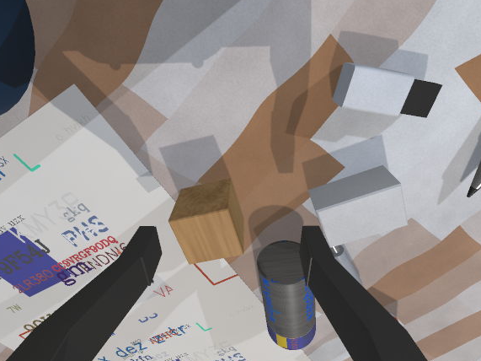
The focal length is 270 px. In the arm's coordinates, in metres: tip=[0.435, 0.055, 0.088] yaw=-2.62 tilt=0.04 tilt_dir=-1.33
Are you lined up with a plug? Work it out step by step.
Plug: at (344, 261)
Spot straight below the gripper: (229, 236)
Offset right in the image ≈ 0.068 m
Offset up in the image ≈ -0.039 m
Image right, in the arm's axes = (cos(yaw), sin(yaw)) = (cos(-2.62), sin(-2.62)) = (-0.867, -0.498)
Image up, in the arm's axes = (-sin(yaw), cos(yaw)) = (0.498, -0.867)
Move = offset right * image right + offset up * image up = 0.068 * (-0.867, -0.498) + (-0.039) * (0.498, -0.867) = (-0.078, 0.000) m
New position = tip + move = (0.435, 0.055) + (-0.078, 0.000) = (0.357, 0.055) m
Length of the move = sqrt((-0.078)^2 + 0.000^2) = 0.078 m
Lined up (within 0.02 m)? 0.078 >= 0.02, so no
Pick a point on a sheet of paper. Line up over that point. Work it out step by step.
Sheet of paper: at (81, 223)
Spot straight below the gripper: (229, 236)
Offset right in the image ≈ -0.094 m
Offset up in the image ≈ -0.014 m (as if seen from straight overhead; perspective puts the point's pixel above the landing spot)
Image right, in the arm's axes = (cos(yaw), sin(yaw)) = (cos(-2.62), sin(-2.62)) = (-0.867, -0.498)
Image up, in the arm's axes = (-sin(yaw), cos(yaw)) = (0.498, -0.867)
Move = offset right * image right + offset up * image up = -0.094 * (-0.867, -0.498) + (-0.014) * (0.498, -0.867) = (0.075, 0.059) m
New position = tip + move = (0.435, 0.055) + (0.075, 0.059) = (0.510, 0.114) m
Length of the move = sqrt(0.075^2 + 0.059^2) = 0.095 m
Lined up before the move (within 0.02 m)? 0.095 >= 0.02, so no
